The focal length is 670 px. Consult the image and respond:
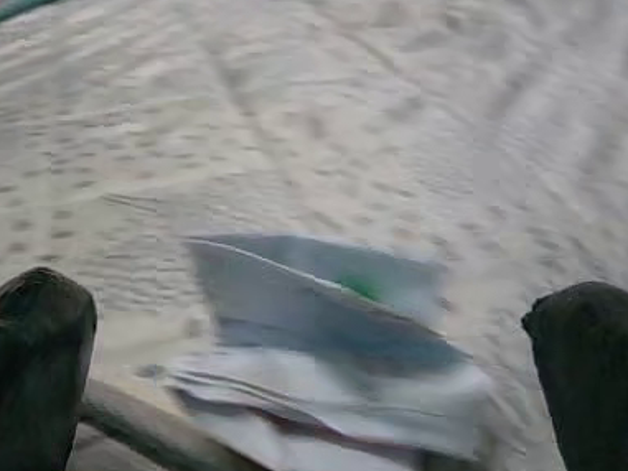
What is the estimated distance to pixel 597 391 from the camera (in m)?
0.085

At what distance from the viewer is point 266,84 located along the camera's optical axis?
399mm

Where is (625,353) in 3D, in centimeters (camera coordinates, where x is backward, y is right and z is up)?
(-7.9, 3.5, -1.4)

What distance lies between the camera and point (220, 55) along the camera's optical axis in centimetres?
44.6

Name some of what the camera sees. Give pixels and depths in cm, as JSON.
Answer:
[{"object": "wrapper", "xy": [330, 366], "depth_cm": 17.9}]

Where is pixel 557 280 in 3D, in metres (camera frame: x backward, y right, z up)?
(-0.233, 0.081, -0.016)

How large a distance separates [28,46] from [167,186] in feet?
0.863

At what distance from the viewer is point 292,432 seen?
6.54 inches

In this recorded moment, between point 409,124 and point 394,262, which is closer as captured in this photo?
point 394,262

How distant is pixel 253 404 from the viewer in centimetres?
16.3

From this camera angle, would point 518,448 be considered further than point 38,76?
No

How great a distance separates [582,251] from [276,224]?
0.113 meters

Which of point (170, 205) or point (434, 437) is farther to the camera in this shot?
point (170, 205)

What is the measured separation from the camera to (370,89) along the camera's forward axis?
382mm

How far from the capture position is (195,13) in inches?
20.84

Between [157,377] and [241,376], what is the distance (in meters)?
0.046

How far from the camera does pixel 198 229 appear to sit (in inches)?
10.59

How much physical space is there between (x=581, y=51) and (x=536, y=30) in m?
0.045
